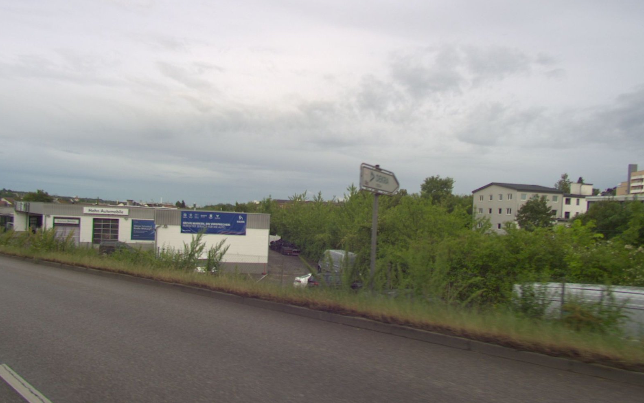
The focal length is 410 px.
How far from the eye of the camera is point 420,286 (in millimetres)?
24106

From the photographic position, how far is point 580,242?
713 inches

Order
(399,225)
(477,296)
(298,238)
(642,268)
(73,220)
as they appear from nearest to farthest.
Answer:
(642,268)
(477,296)
(399,225)
(73,220)
(298,238)

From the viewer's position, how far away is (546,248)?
58.5 feet

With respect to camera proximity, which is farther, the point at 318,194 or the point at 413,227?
the point at 318,194

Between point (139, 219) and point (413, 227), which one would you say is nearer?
point (413, 227)

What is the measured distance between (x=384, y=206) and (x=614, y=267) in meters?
24.0

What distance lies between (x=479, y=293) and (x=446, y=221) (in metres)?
13.6

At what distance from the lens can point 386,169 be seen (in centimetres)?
748

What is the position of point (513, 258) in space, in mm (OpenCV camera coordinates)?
(7995, 2324, 17508)

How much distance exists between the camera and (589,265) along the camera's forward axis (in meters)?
15.7

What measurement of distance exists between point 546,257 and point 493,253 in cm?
245

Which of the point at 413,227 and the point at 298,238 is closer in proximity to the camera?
the point at 413,227

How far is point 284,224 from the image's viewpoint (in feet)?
208

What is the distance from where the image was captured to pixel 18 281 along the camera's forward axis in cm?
990

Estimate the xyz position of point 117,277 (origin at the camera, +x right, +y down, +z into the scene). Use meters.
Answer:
(-5.33, 1.93, 10.23)

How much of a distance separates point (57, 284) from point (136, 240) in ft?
148

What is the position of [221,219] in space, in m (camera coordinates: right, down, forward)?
(-9.36, 1.67, 37.22)

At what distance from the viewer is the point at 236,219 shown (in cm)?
3764

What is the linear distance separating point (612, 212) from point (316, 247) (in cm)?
3698

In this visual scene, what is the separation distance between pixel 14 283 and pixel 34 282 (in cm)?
43

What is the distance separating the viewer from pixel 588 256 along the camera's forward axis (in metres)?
16.4

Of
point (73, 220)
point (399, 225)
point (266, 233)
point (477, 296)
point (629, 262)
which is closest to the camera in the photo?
point (629, 262)
